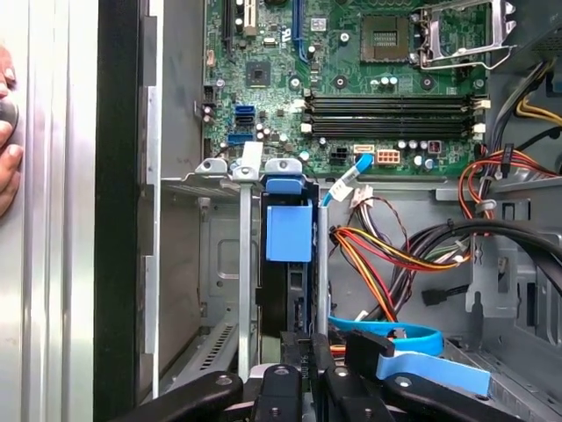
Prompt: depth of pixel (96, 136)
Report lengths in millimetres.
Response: 151 millimetres

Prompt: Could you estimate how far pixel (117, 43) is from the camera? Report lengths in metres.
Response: 0.150 metres

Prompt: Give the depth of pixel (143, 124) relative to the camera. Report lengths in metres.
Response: 0.154 metres

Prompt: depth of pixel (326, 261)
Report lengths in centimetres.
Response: 17.2 centimetres

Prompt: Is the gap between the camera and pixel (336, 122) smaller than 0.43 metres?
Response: Yes

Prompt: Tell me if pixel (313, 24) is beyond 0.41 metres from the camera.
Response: No

